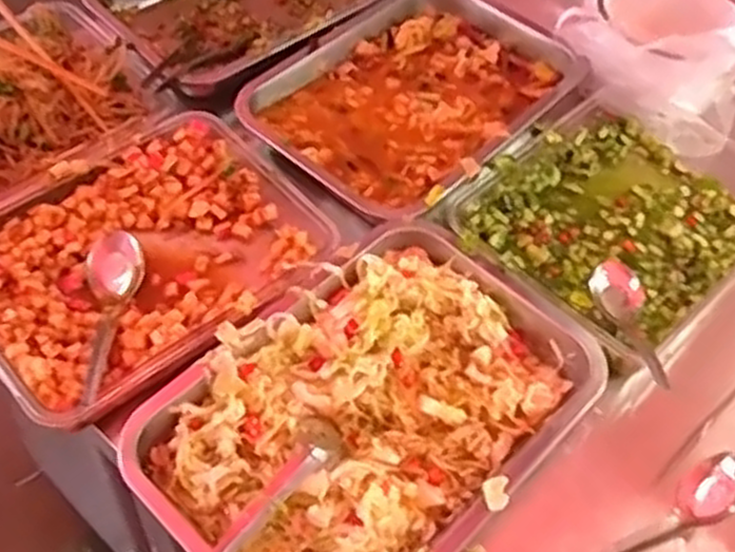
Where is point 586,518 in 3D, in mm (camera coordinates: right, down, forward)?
(154, 170, 587)

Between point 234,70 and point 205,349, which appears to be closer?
point 205,349

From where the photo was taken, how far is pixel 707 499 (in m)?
0.576

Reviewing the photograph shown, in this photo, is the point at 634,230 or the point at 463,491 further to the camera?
the point at 634,230

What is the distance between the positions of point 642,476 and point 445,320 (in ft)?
0.602

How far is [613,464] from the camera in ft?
2.039

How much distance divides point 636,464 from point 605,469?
0.081 feet

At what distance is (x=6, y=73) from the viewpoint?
2.346ft

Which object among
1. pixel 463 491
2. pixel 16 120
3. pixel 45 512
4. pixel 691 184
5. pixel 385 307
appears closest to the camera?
pixel 463 491

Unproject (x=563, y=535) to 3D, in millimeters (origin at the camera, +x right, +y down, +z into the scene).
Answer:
(136, 180, 579)

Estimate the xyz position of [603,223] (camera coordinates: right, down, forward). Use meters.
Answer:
(0.208, -0.046, 0.741)

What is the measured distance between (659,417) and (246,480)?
0.330 metres

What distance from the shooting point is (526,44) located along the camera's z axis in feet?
2.789

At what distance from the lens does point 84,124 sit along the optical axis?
2.461 ft

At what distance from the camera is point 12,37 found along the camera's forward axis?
30.78 inches

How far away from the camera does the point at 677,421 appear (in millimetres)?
652

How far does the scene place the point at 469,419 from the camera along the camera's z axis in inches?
23.64

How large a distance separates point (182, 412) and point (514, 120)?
417 mm

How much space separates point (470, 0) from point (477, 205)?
0.306 m

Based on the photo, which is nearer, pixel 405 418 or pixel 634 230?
pixel 405 418

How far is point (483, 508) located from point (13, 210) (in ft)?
1.410

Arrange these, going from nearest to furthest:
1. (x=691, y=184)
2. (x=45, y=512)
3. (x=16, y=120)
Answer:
(x=16, y=120) < (x=691, y=184) < (x=45, y=512)

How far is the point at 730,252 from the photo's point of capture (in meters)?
0.712
